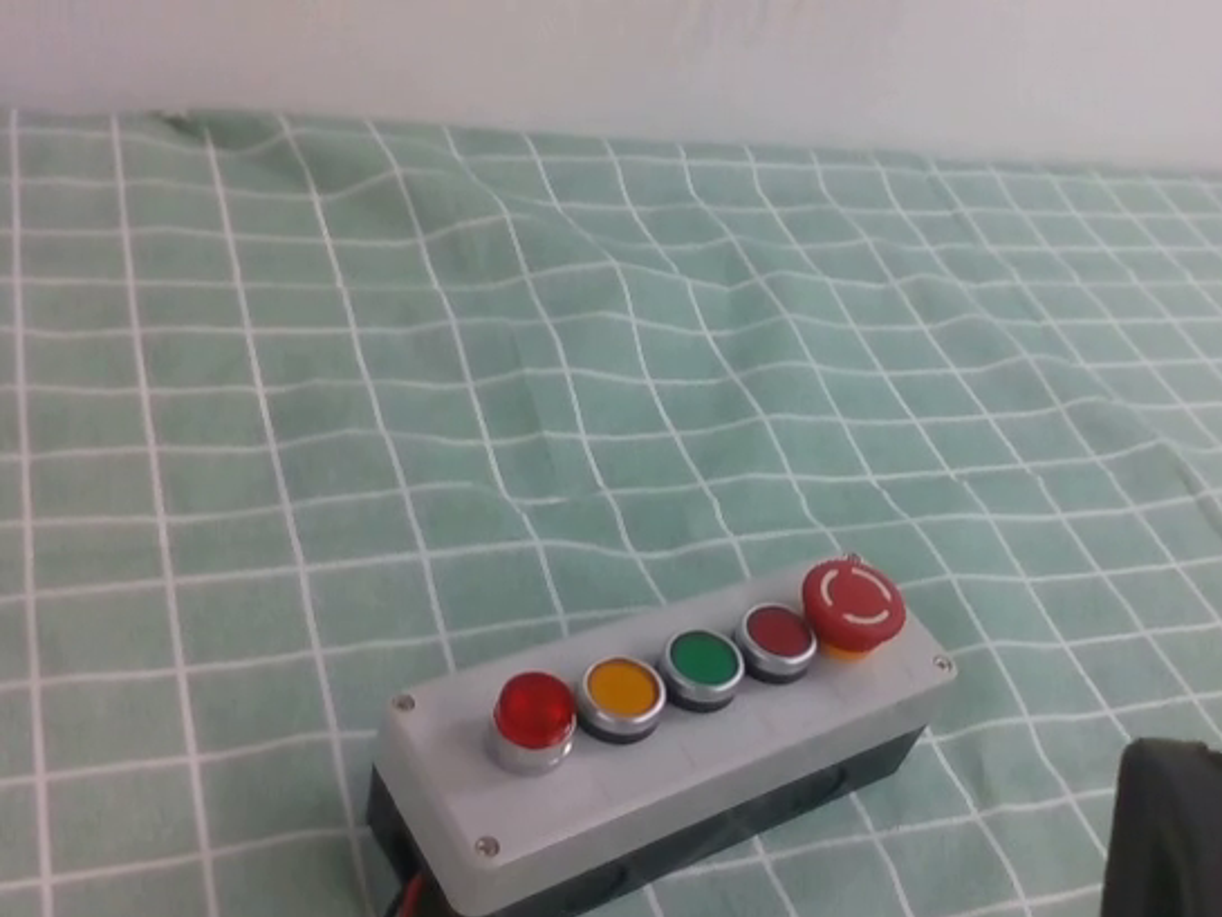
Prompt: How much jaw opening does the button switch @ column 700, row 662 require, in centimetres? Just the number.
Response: 2.7

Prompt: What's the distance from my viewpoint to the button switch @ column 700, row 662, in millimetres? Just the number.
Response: 453

